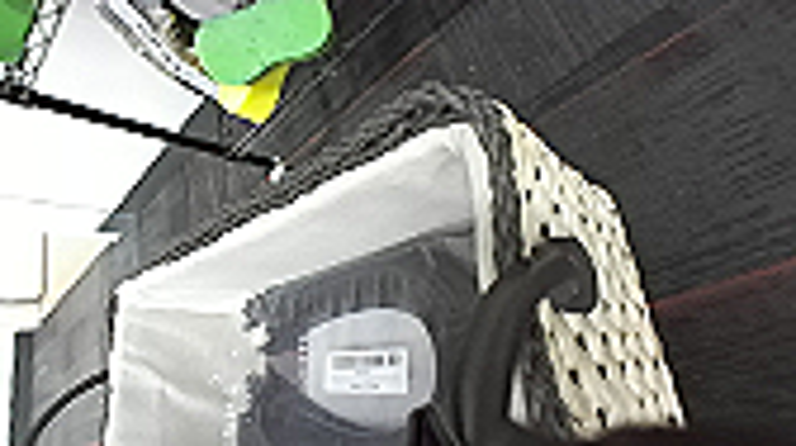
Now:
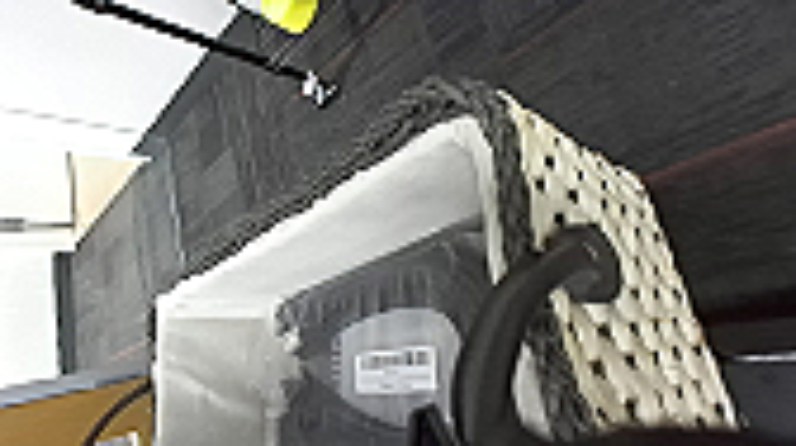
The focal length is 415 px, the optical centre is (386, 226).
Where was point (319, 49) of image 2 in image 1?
[290, 134]
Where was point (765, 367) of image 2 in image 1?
out of view
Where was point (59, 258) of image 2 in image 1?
[19, 338]
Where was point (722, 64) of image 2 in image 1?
[737, 174]
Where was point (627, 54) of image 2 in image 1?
[623, 157]
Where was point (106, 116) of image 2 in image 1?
[70, 195]
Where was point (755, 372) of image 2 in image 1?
out of view
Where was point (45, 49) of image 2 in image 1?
[0, 132]
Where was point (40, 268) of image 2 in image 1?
out of view
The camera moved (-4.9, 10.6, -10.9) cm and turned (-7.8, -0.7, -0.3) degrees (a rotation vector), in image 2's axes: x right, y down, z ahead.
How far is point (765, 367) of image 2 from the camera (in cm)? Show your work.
Match in image 1: out of view, so can't triangulate
Estimated depth ≈ 36.9 cm
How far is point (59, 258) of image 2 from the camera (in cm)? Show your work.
Match in image 1: (19, 338)
Lens distortion: small
Corrected for the turn = (19, 338) rotated by (7.8, 0.7, 0.3) degrees = (37, 277)
Parallax in x = 37 − 59 = -22 px
Pixels from centre = 37 − 386 = -349 px
Depth = (focal length × move right − pixels from centre × move ahead) ÷ parallax = (415 × (-4.9) − (-349) × (-10.9)) ÷ (-22) = (-2033.5 − 3804.1) ÷ (-22) = -5837.6 ÷ (-22) = 265.3 cm
